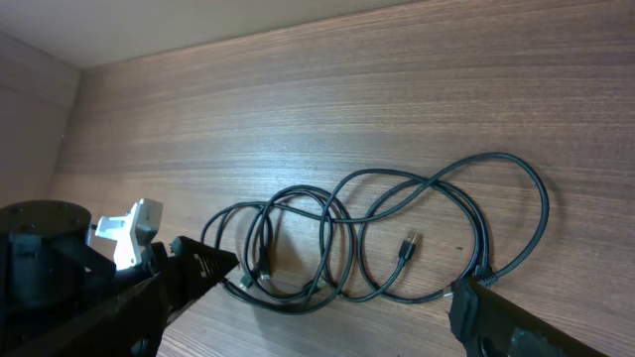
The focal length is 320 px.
Looking down the gripper's axis, how far ahead of the tips is the small plug at column 407, row 251?
=> roughly 21 cm
sideways offset the small plug at column 407, row 251 vs gripper
=> 10 cm right
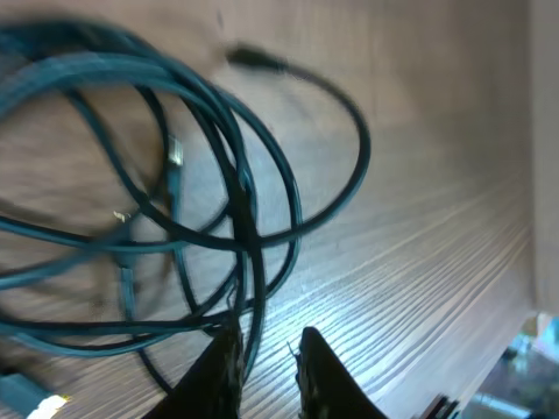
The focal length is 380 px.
Looking down the gripper's axis, how far ahead of the tips is the small plug at column 20, row 393?
=> roughly 4 cm
sideways offset the small plug at column 20, row 393 vs gripper
=> 11 cm left
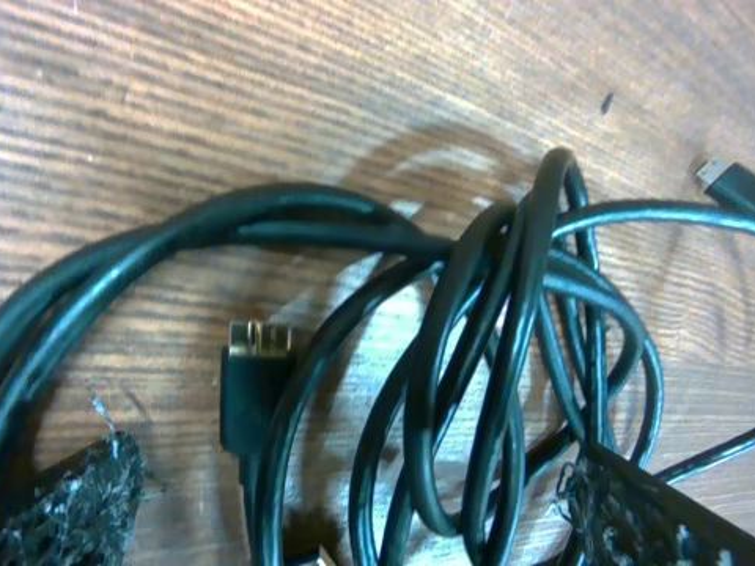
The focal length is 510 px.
Looking down the gripper's axis, how far ahead of the tips is the small plug at column 736, row 189?
=> roughly 11 cm
sideways offset the small plug at column 736, row 189 vs gripper
=> 14 cm right
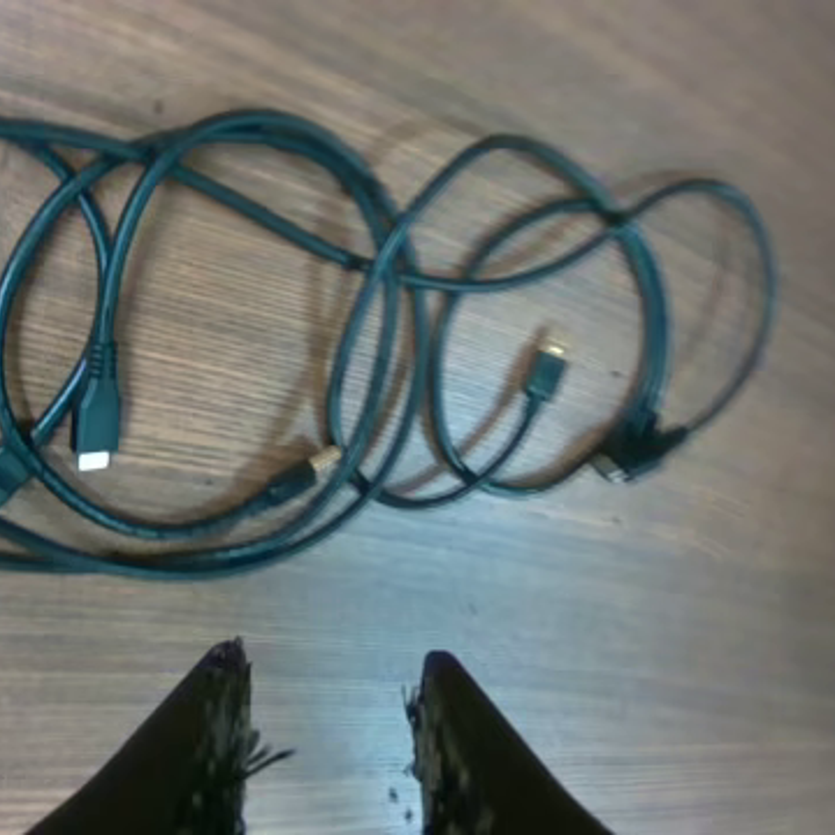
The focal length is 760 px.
Looking down the gripper's axis, how far ahead of the tips is the small plug at column 550, row 362?
=> roughly 24 cm
sideways offset the small plug at column 550, row 362 vs gripper
=> 9 cm right
